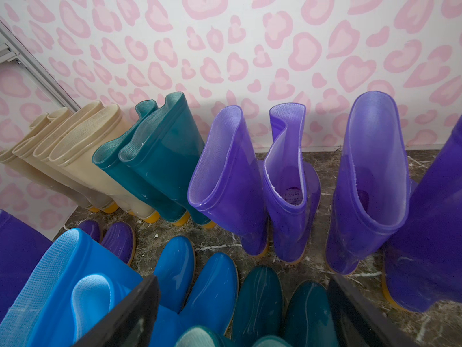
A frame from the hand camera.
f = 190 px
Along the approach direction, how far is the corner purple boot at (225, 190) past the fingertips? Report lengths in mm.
133
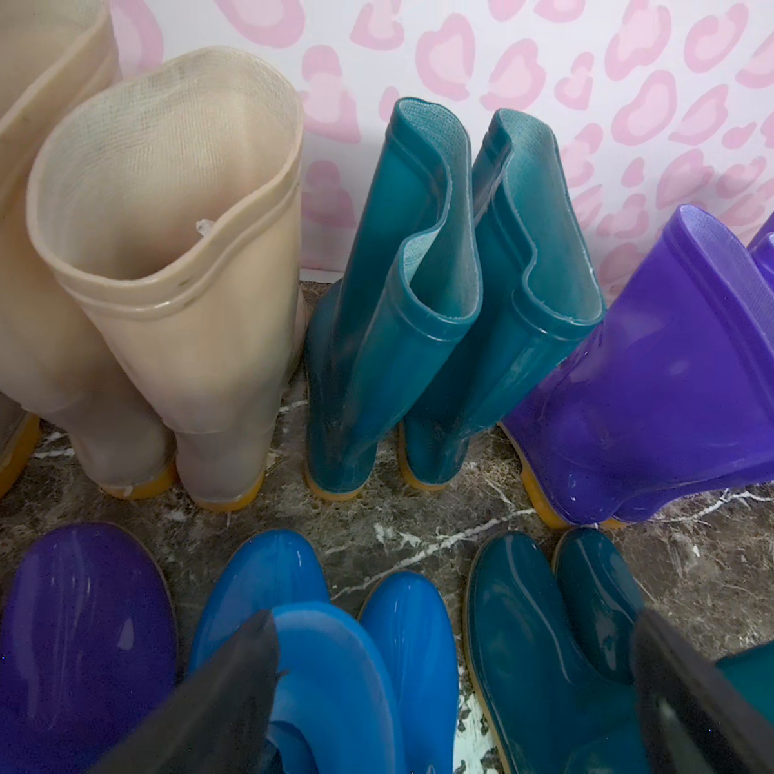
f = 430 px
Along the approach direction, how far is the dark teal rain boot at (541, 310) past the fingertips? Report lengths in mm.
125
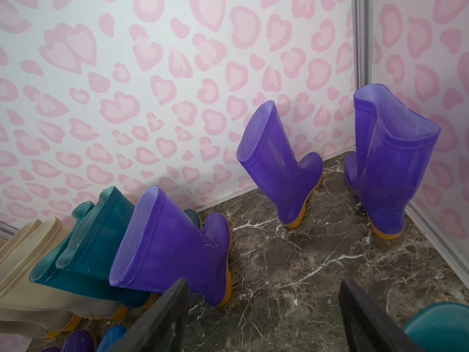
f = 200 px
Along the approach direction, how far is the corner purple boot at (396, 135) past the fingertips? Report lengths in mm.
184
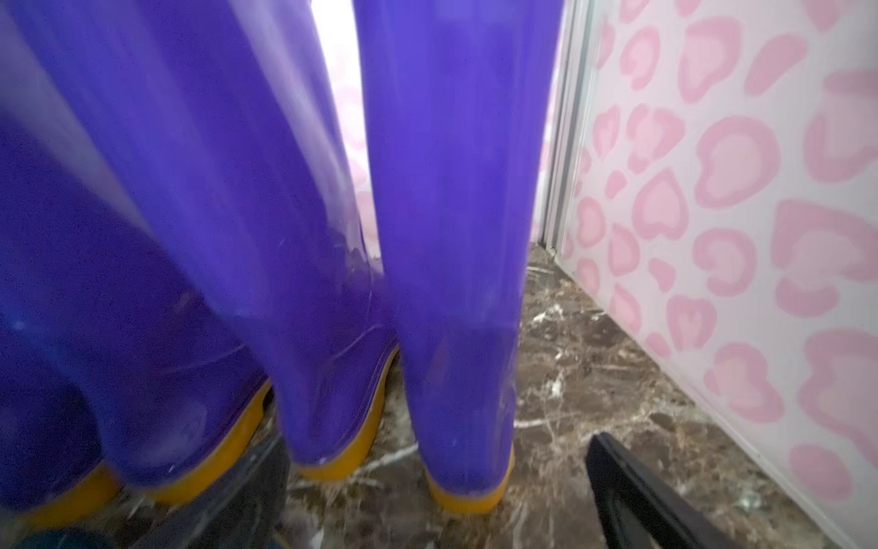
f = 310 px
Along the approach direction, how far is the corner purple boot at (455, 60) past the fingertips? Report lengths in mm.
12
